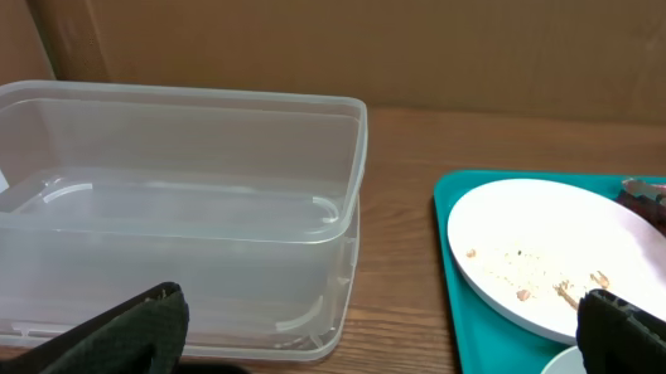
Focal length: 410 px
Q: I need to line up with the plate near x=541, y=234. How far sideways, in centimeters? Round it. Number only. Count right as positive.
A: 14
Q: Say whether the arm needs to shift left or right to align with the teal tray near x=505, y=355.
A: right
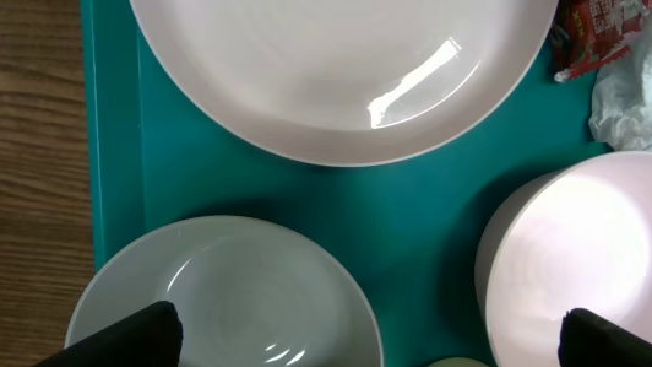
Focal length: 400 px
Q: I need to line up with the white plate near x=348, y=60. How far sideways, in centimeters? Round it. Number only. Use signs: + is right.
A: -1
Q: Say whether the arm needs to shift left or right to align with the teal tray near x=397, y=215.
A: right
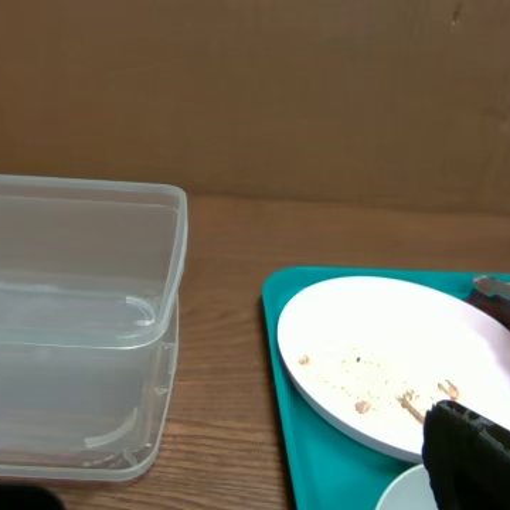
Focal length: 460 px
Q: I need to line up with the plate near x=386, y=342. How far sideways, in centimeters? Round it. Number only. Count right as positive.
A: 14
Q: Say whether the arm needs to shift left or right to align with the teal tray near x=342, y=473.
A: right
